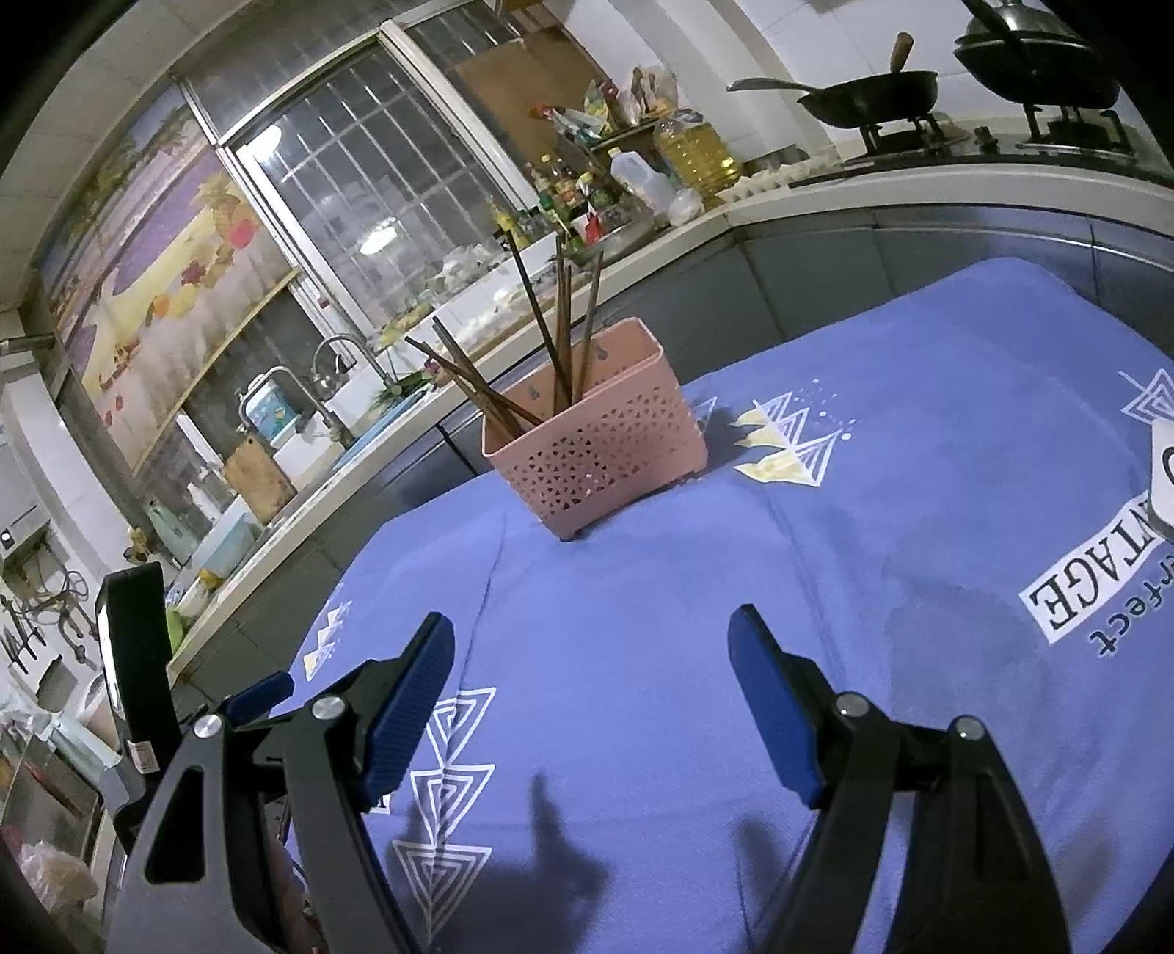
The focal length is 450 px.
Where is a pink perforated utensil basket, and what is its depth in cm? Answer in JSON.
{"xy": [629, 439], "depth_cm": 35.2}
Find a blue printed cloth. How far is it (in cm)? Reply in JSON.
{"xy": [960, 551], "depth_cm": 18.8}
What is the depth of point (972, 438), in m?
0.225
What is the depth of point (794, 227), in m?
0.663
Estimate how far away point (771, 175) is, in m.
0.762
